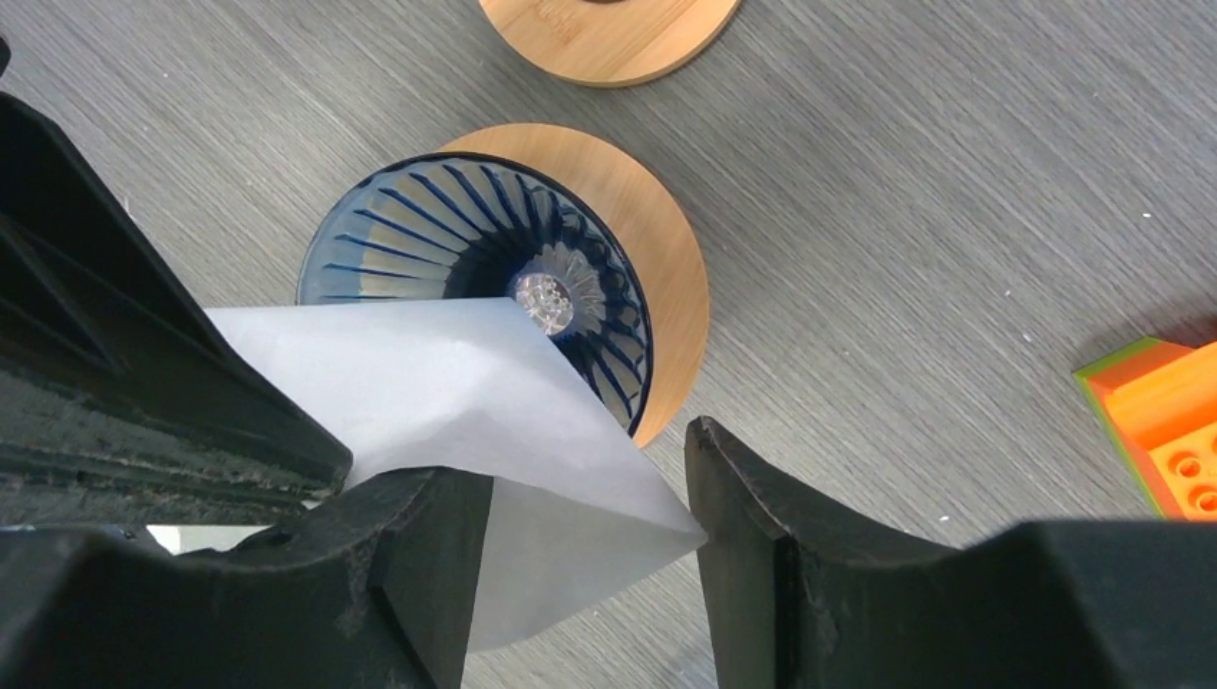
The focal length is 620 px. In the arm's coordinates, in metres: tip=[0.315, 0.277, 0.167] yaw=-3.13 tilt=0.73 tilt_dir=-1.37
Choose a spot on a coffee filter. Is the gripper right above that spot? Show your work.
Coffee filter: pixel (445, 388)
Spot straight below the gripper: (588, 427)
Gap right in the picture ≈ -0.030 m
Gap up in the picture ≈ 0.011 m
Picture right, in the arm's axes = (cos(yaw), sin(yaw)) = (cos(-3.13), sin(-3.13)) = (-1.000, -0.012)
Picture up, in the arm's axes = (-sin(yaw), cos(yaw)) = (0.012, -1.000)
Move = gap right × picture right + gap up × picture up = -0.030 × (-1.000, -0.012) + 0.011 × (0.012, -1.000) = (0.030, -0.011) m
Target = tip + move = (0.315, 0.277) + (0.030, -0.011) = (0.345, 0.266) m
Distance to move = √(0.030² + (-0.011)²) = 0.032 m
Lined up (within 0.02 m)? 0.032 ≥ 0.02, so no
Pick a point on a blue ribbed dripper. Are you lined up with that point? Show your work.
Blue ribbed dripper: pixel (416, 214)
Spot straight below the gripper: (588, 427)
Gap right in the picture ≈ -0.050 m
Gap up in the picture ≈ 0.052 m
Picture right, in the arm's axes = (cos(yaw), sin(yaw)) = (cos(-3.13), sin(-3.13)) = (-1.000, -0.012)
Picture up, in the arm's axes = (-sin(yaw), cos(yaw)) = (0.012, -1.000)
Move = gap right × picture right + gap up × picture up = -0.050 × (-1.000, -0.012) + 0.052 × (0.012, -1.000) = (0.051, -0.051) m
Target = tip + move = (0.315, 0.277) + (0.051, -0.051) = (0.366, 0.226) m
Distance to move = √(0.051² + (-0.051)²) = 0.072 m
Lined up (within 0.02 m)? 0.072 ≥ 0.02, so no
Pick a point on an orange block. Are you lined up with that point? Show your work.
Orange block: pixel (1166, 431)
Spot straight below the gripper: (588, 427)
Gap right in the picture ≈ 0.209 m
Gap up in the picture ≈ -0.029 m
Picture right, in the arm's axes = (cos(yaw), sin(yaw)) = (cos(-3.13), sin(-3.13)) = (-1.000, -0.012)
Picture up, in the arm's axes = (-sin(yaw), cos(yaw)) = (0.012, -1.000)
Move = gap right × picture right + gap up × picture up = 0.209 × (-1.000, -0.012) + (-0.029) × (0.012, -1.000) = (-0.209, 0.026) m
Target = tip + move = (0.315, 0.277) + (-0.209, 0.026) = (0.106, 0.303) m
Distance to move = √((-0.209)² + 0.026²) = 0.211 m
Lined up (within 0.02 m)? 0.211 ≥ 0.02, so no
